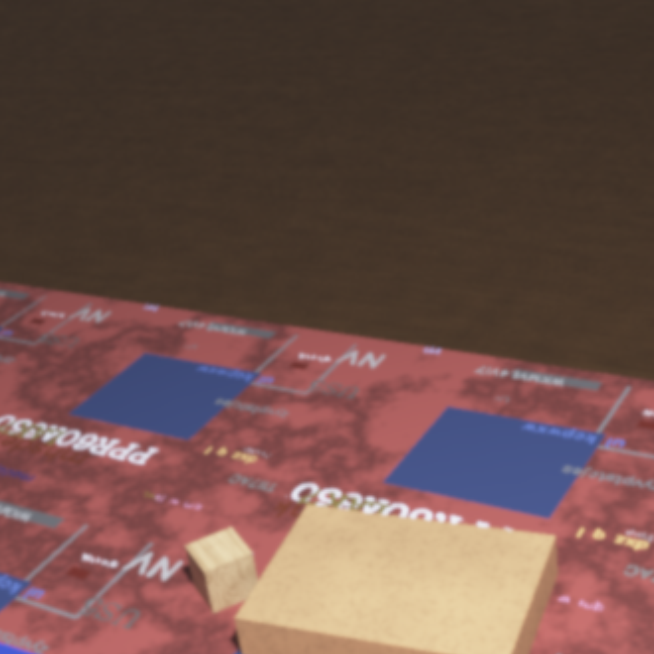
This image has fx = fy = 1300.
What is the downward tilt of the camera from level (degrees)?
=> 27
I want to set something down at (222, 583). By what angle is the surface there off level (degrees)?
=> 90
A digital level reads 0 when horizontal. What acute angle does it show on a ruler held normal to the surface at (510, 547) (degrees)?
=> 90
